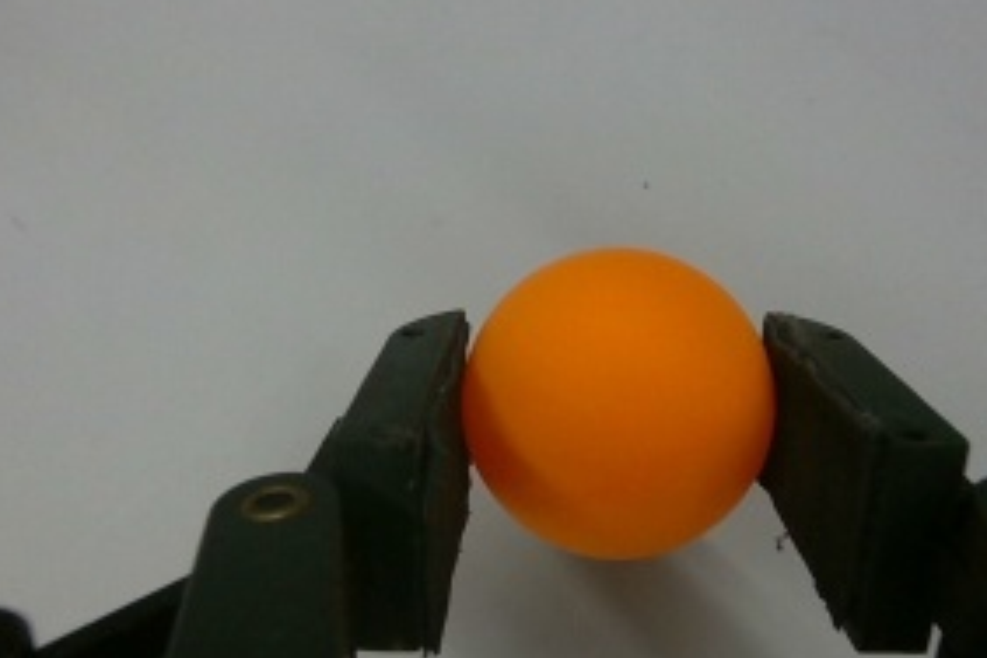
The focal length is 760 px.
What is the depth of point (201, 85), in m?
0.181
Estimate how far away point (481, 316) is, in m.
0.154
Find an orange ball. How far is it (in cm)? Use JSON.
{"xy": [617, 400], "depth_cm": 7.8}
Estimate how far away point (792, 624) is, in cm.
12.9
